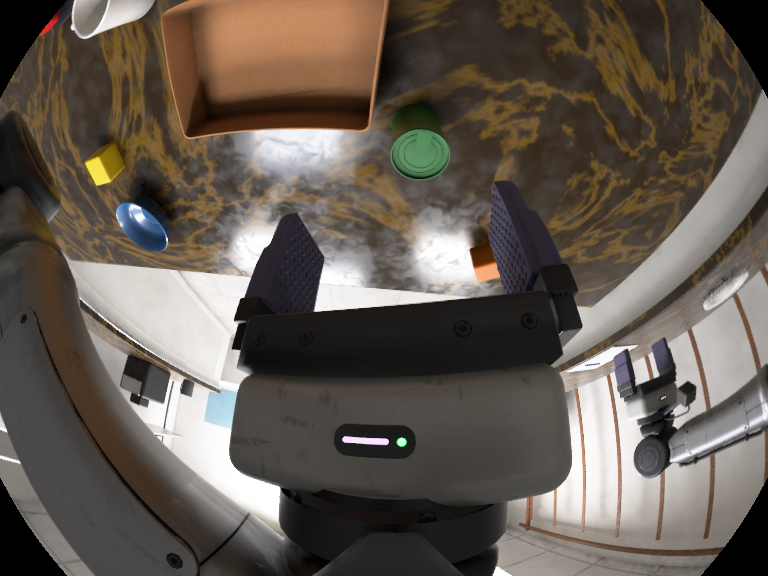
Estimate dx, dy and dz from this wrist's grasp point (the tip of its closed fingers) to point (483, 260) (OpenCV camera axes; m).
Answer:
(0.167, -0.015, 0.299)

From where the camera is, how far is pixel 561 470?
3.7 centimetres

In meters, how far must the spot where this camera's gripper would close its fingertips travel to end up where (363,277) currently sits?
0.424

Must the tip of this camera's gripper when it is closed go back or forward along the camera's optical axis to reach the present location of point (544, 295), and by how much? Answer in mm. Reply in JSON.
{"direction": "back", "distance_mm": 66}

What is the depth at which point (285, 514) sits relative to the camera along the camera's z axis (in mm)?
43

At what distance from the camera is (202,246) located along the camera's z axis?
18.25 inches

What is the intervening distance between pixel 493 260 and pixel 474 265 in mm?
35

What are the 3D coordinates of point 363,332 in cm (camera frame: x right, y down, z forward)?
(-0.5, 1.2, 6.8)

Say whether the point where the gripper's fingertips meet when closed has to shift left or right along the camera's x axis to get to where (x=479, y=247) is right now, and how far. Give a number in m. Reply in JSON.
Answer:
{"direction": "right", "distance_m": 0.167}

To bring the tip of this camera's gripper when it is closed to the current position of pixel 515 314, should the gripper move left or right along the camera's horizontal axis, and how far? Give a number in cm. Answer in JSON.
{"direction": "right", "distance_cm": 2.7}

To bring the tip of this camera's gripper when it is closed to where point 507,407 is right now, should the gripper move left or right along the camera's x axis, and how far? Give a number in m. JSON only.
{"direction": "right", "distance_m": 0.020}

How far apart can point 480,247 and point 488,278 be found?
59mm

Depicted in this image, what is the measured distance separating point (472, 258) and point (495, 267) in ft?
0.147

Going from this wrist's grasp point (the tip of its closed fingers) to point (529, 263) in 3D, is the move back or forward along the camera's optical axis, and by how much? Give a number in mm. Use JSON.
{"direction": "back", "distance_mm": 52}

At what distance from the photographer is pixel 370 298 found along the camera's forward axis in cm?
227.7

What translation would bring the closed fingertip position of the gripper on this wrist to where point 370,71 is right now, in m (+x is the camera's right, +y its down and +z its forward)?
(-0.022, -0.203, 0.085)

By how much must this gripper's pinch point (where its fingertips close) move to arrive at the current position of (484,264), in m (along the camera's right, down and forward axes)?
(0.167, -0.007, 0.295)

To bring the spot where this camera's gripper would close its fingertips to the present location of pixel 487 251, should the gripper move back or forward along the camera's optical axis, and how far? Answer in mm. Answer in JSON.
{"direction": "forward", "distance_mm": 303}

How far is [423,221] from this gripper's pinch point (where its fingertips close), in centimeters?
29.8

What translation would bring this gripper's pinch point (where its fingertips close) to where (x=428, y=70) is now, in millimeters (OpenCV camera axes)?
(42, -207, 84)
